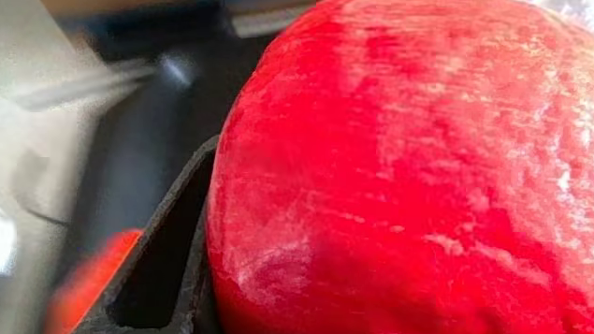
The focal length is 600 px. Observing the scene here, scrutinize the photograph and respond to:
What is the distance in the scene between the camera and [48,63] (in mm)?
484

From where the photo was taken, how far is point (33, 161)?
42.1 centimetres

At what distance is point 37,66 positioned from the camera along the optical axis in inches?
19.02

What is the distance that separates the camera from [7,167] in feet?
1.392

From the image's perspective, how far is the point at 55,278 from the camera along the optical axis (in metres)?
0.315

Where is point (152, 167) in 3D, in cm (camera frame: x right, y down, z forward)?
(-8.7, 0.0, 37.7)

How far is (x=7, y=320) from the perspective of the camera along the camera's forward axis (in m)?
0.349

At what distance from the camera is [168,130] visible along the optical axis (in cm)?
39.8

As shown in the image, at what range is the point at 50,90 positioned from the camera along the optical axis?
46.5 cm

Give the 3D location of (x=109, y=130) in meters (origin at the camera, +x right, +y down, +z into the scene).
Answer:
(-0.108, -0.021, 0.367)

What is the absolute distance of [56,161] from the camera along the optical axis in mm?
416

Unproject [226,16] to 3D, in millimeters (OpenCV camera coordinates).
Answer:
(-53, -113, 464)
